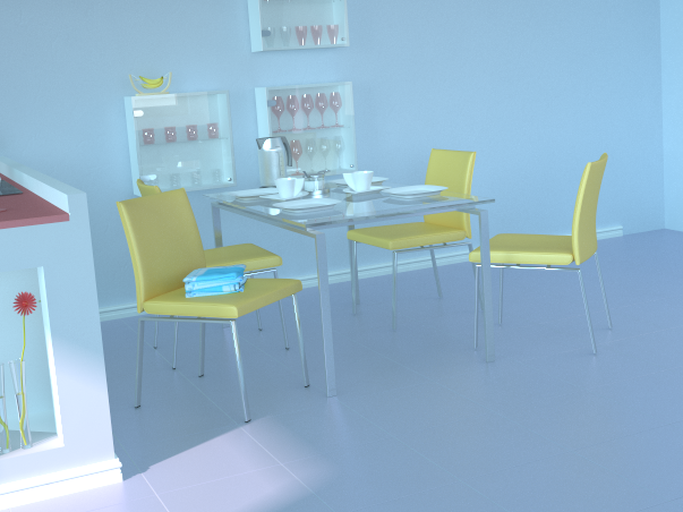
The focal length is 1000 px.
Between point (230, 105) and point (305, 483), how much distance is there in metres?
2.55

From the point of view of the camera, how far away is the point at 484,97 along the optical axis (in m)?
5.41

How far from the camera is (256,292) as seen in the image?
3295mm

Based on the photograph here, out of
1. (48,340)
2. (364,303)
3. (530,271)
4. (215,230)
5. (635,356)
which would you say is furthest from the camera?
(530,271)

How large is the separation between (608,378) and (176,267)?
59.7 inches

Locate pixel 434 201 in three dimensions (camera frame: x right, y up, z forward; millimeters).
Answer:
(336, 198, 3608)

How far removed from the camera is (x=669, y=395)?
3139mm

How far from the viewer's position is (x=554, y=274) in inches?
197

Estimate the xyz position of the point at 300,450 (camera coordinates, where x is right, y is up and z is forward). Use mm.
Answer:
(-117, -561, 2935)

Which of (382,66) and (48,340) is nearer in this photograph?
(48,340)

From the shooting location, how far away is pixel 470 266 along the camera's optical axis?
5.34m

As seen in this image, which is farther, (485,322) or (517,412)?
(485,322)

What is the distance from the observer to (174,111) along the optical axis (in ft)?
15.0

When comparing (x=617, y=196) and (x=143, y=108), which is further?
(x=617, y=196)

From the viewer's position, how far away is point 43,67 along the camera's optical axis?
4.47 m

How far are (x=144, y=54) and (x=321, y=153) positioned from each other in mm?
948

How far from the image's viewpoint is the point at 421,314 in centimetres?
440

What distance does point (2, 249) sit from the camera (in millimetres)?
2610

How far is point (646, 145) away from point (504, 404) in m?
3.24

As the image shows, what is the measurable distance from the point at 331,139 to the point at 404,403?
196 centimetres

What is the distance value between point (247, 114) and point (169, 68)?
44cm

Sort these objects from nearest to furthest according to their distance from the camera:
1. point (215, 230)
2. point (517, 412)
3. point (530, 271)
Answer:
1. point (517, 412)
2. point (215, 230)
3. point (530, 271)

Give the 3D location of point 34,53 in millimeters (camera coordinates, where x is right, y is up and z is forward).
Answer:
(-1346, 889, 4443)
